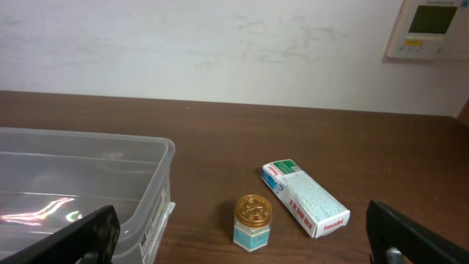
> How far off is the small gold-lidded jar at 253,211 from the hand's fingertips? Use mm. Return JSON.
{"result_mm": 163}
